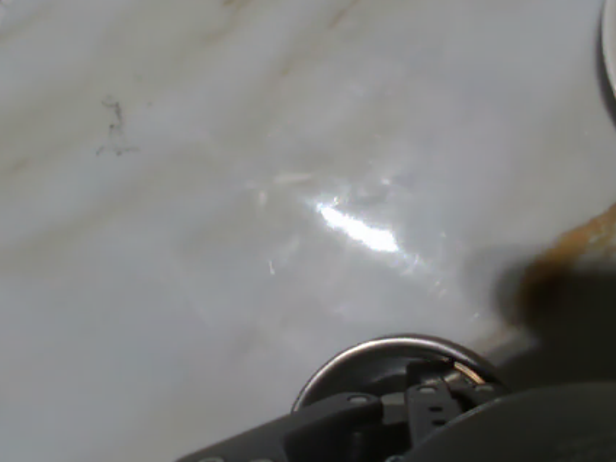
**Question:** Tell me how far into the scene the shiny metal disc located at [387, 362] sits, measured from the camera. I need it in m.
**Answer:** Roughly 0.212 m.

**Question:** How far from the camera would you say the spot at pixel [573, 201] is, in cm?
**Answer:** Roughly 21.2 cm.

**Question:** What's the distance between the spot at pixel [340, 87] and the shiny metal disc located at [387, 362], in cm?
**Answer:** Roughly 9.4 cm.

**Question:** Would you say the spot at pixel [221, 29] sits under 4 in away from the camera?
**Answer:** No.

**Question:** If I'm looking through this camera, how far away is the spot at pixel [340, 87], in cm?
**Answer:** Roughly 22.7 cm.

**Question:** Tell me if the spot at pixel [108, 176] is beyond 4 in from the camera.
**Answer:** Yes.

